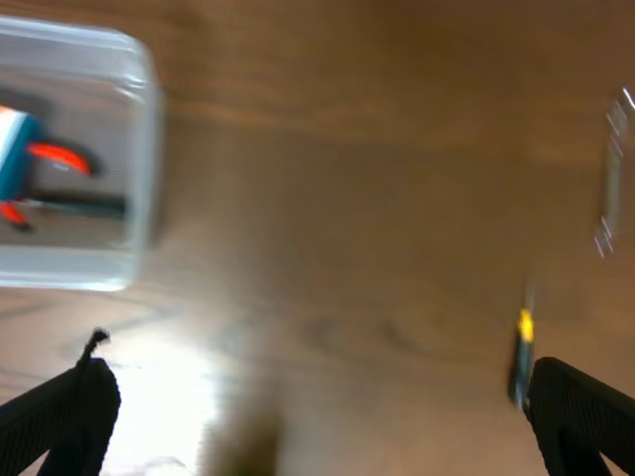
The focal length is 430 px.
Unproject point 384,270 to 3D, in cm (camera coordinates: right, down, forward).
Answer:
(6.8, 3.3, 44.0)

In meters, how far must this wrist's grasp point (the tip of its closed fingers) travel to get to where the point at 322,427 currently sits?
0.388

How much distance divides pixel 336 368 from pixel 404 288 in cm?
10.7

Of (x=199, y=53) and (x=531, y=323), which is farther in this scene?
(x=531, y=323)

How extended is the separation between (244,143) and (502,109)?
0.266m

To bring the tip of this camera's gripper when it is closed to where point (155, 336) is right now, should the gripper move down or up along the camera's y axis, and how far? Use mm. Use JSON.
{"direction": "down", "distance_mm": 61}

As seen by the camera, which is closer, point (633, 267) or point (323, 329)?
point (323, 329)

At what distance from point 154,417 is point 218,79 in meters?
0.335

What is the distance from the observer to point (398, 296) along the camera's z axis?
445 mm

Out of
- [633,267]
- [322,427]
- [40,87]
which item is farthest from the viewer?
[633,267]

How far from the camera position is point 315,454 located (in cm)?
44.8

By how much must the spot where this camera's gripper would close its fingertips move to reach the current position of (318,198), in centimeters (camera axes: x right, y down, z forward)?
(0.1, -7.3, 33.1)

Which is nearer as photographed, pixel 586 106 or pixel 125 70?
pixel 125 70

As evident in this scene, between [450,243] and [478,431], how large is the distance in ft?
0.693

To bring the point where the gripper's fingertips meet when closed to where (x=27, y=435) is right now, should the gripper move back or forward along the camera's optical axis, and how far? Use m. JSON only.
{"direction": "back", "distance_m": 0.028}

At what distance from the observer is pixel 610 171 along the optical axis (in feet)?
1.516

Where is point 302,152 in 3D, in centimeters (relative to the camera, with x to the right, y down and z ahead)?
(-1.5, -8.3, 42.0)

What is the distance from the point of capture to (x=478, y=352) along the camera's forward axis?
18.14 inches

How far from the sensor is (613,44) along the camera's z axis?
450 millimetres

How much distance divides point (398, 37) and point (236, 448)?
445mm

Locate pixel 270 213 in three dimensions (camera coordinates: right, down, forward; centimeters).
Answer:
(-4.6, -2.4, 42.1)

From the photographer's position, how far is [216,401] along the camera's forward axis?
0.430 metres

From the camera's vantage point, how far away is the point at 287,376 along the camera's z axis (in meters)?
0.437

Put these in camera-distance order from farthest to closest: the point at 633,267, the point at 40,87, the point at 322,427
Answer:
the point at 633,267 > the point at 322,427 > the point at 40,87

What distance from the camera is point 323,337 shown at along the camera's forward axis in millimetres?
438

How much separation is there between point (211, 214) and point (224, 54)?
0.497ft

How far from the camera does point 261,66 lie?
0.408 m
